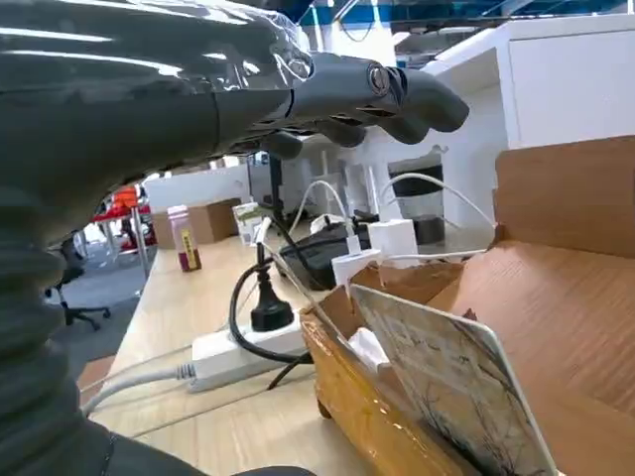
How much distance separates the camera from the card @ column 453, row 392? -> ~3.9 inches
What depth would a depth sensor at the camera report for the spot at pixel column 217, row 176? -> ~59.3 inches
From the spot at pixel column 444, row 275, how far is the card @ column 453, row 392? -> ~7.3 inches
If you measured from the camera, how much farther would the spot at pixel column 226, row 191 be than the spot at pixel column 442, row 422? -> ~54.4 inches
Camera-to-spot at pixel column 444, row 275 range? -> ~10.9 inches
Give me the direct distance from the spot at pixel column 226, row 191 to the spot at pixel column 517, row 69. -> ~48.7 inches
Depth of the spot at pixel column 503, row 405 from the viewer? -> ~3.2 inches
